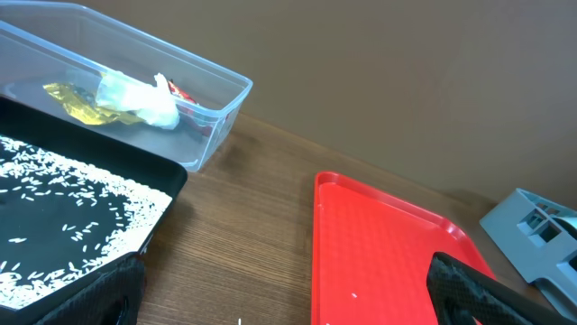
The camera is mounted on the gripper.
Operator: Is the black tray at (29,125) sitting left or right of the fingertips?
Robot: Left.
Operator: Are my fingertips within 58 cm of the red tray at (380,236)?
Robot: Yes.
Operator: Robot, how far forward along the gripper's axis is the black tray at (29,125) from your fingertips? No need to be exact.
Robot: 22 cm.
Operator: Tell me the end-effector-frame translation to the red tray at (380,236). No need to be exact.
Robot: Right by 14 cm, down by 22 cm, forward by 27 cm.
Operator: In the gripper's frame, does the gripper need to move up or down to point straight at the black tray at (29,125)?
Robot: Down.
